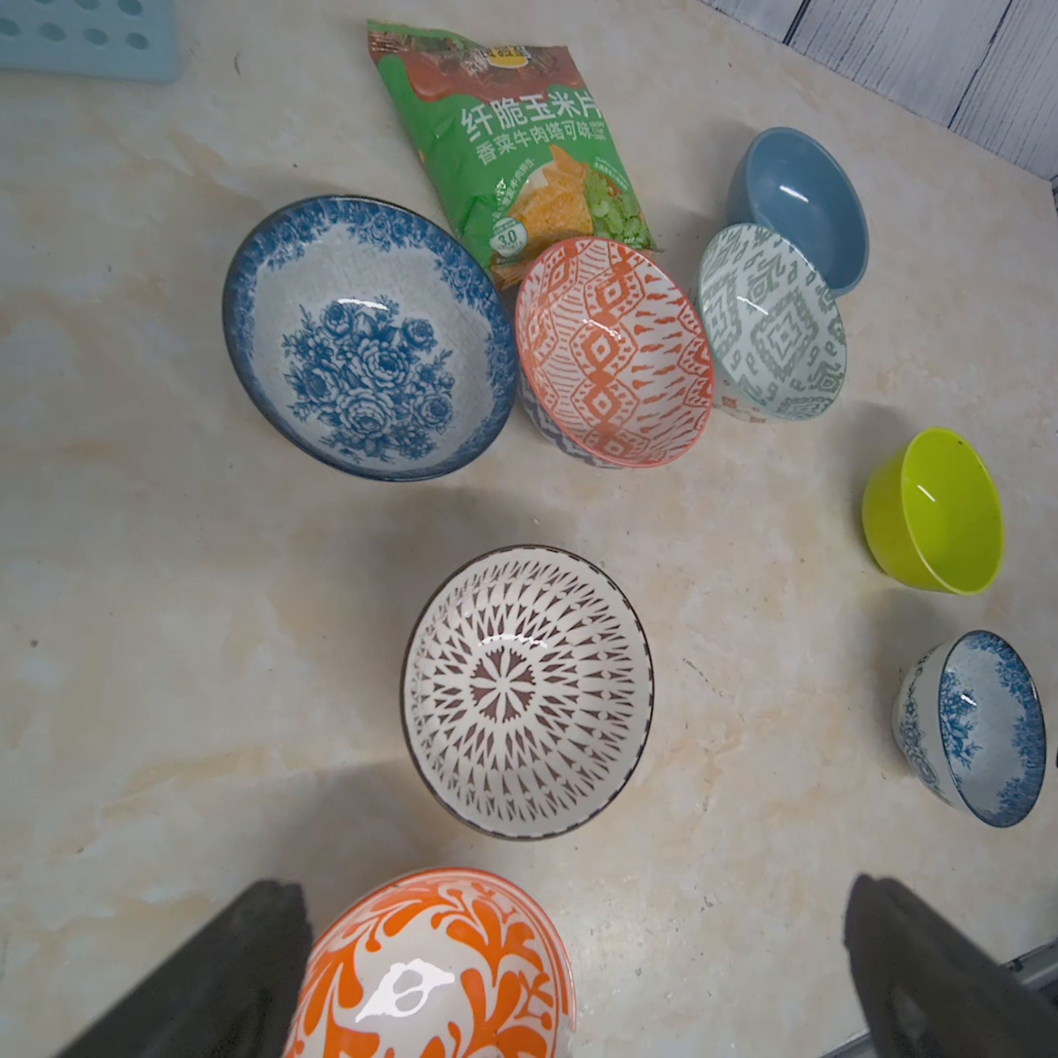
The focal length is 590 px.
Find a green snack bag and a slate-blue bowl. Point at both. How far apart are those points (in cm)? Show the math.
Green snack bag: at (498, 112), depth ~ 31.4 cm
Slate-blue bowl: at (793, 192), depth ~ 43.9 cm
Difference in the image plane ~ 21.0 cm
Depth difference = 43.9 - 31.4 = 12.5 cm
Distance = sqrt(difference in the image plane**2 + depth difference**2) = sqrt(21.0**2 + 12.5**2) = 24.4 cm
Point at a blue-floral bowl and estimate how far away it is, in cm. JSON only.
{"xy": [369, 332], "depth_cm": 29.7}
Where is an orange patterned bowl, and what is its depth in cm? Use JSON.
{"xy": [616, 358], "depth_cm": 34.7}
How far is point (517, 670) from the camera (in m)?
0.292
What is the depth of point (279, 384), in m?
0.260
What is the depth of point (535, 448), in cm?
33.4
